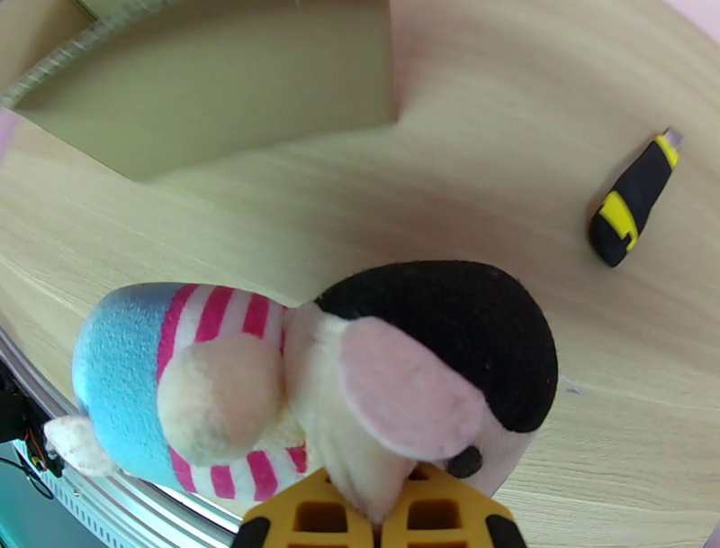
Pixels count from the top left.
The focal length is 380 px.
What's the depth to the surface at column 561, row 40?

Around 26.0 cm.

checking depth order, the surface at column 399, row 123 or the surface at column 263, row 518 nearer the camera?

The surface at column 263, row 518.

How far off is the surface at column 175, row 72 from the surface at column 263, row 518?

Around 20.2 cm.

how far the surface at column 561, row 40 from the surface at column 520, row 235

Around 20.7 cm.

If I'm looking through this camera, how far away is the surface at column 502, row 210?

Around 25.4 cm.

